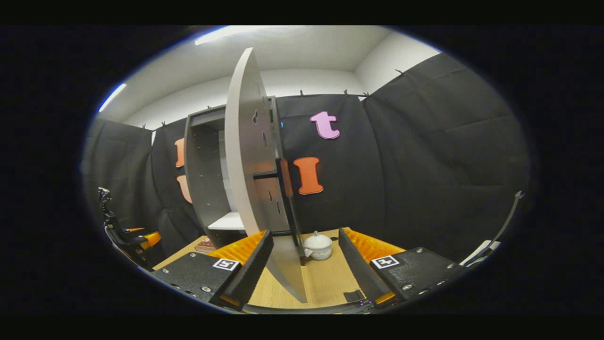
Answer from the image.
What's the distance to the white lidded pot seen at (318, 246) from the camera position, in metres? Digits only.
0.61
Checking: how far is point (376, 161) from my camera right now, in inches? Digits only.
42
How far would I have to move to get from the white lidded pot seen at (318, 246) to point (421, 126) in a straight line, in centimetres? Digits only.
106
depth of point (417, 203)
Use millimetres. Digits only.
842
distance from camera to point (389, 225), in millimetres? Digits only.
1044
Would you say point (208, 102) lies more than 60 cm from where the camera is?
Yes.
